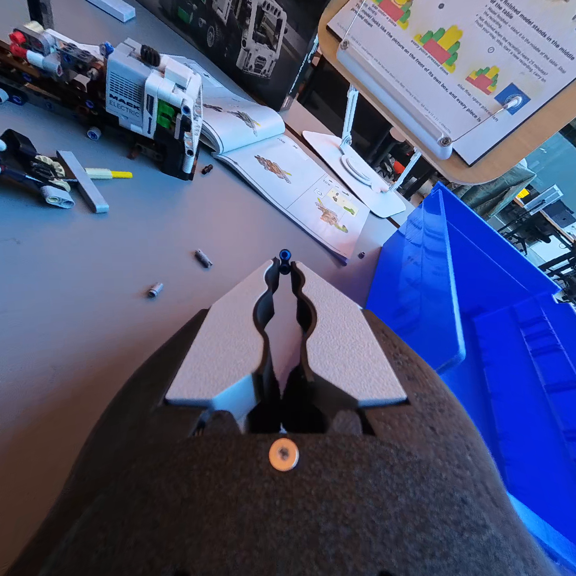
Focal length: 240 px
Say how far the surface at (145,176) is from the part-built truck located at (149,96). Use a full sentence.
Going straight from the surface at (145,176) to the part-built truck located at (149,96) covers 5.8 centimeters.
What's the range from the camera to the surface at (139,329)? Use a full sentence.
In this image, the depth of the surface at (139,329) is roughly 14.2 centimeters.
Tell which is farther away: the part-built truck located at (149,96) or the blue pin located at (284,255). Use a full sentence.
Of the part-built truck located at (149,96) and the blue pin located at (284,255), the more remote from the camera is the part-built truck.
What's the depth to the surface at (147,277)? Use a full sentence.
The range from the camera to the surface at (147,277) is 16.1 centimeters.
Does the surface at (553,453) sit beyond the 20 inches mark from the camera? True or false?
false
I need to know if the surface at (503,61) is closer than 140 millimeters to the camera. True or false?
false
